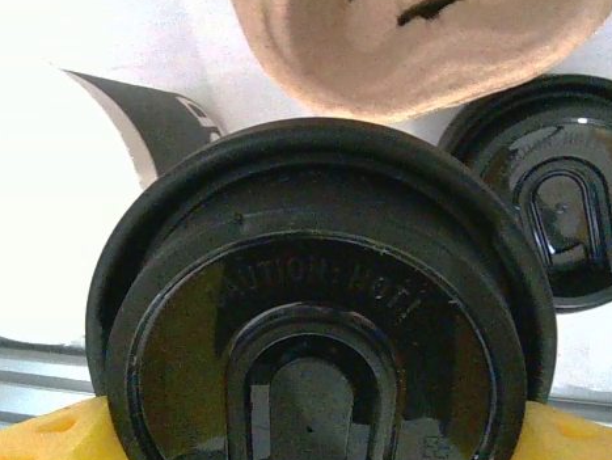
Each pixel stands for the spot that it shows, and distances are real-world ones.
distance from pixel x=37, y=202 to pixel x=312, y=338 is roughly 0.103 m
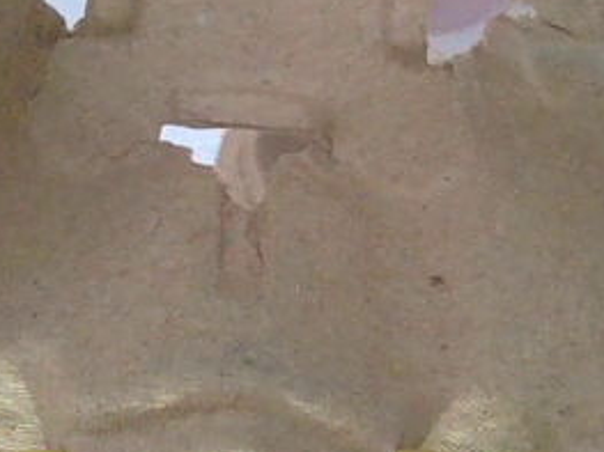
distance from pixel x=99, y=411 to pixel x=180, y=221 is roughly 0.027 m
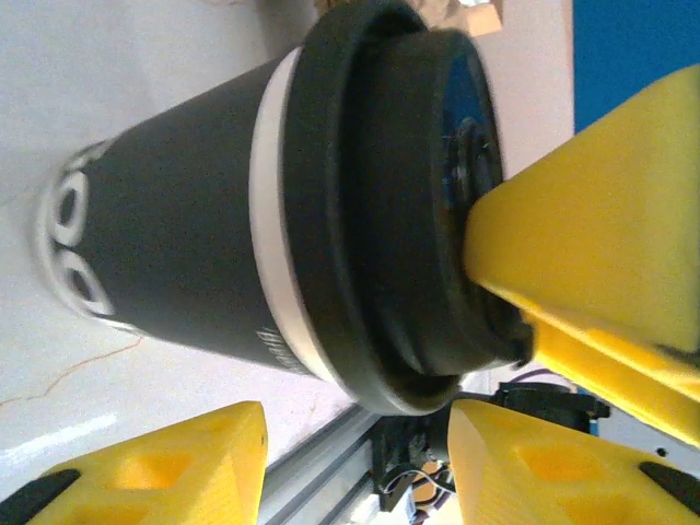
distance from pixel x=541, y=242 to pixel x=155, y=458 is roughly 0.071 m
